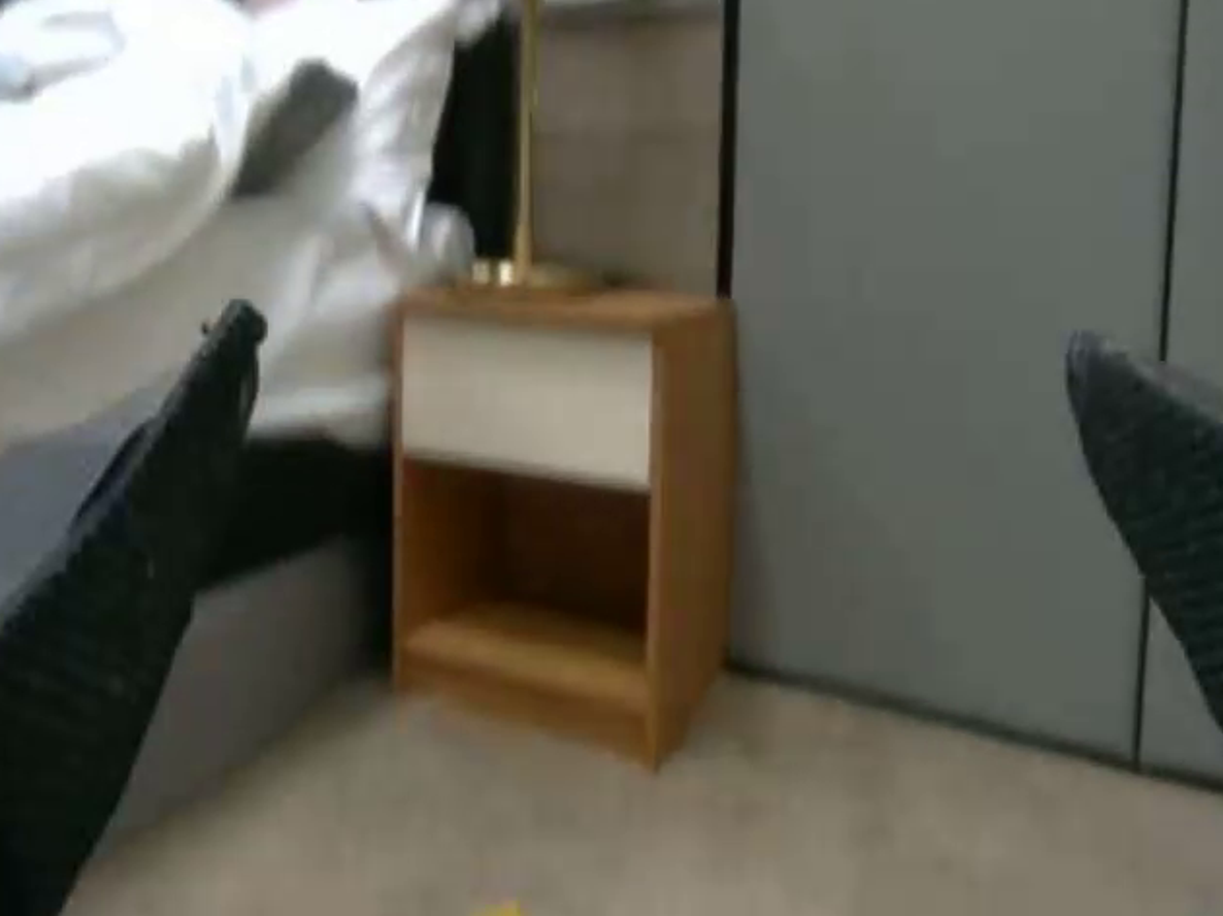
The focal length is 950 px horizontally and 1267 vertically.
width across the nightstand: 0.47 m
